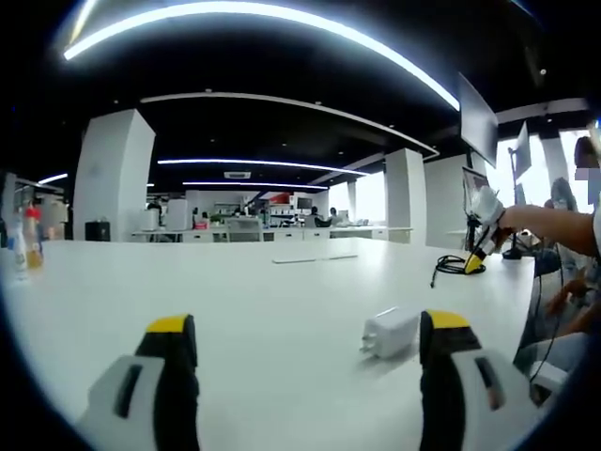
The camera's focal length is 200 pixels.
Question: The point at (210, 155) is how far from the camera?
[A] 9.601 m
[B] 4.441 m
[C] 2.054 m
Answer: [B]

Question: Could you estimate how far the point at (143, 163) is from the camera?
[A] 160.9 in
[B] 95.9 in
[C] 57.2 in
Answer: [B]

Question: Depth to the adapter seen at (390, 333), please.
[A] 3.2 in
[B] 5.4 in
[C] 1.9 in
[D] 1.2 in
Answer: [B]

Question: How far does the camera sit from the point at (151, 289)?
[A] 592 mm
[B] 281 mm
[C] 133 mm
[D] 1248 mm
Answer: [B]

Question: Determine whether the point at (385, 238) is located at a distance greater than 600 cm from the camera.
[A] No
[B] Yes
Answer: [A]

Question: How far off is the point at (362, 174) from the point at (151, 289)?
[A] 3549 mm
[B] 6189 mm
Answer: [B]

